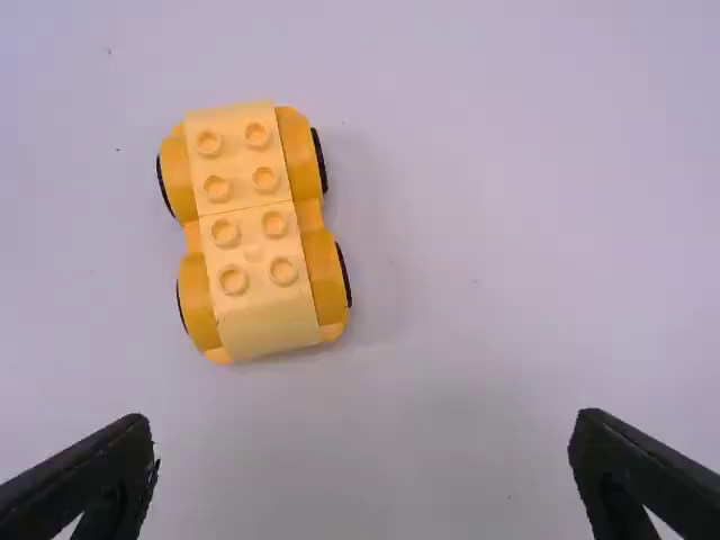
What would the yellow four-wheeled car located at x=255, y=225 measure tip to tip (m)? A rough figure will do.
I'd guess 0.09m.

Determine the physical width of the yellow four-wheeled car located at x=255, y=225. Use m. A rough figure will do.
It measures about 0.05m.

How far is the yellow four-wheeled car located at x=255, y=225 from me, looking through this camera (m)? A rough figure will do.
Roughly 0.15m.

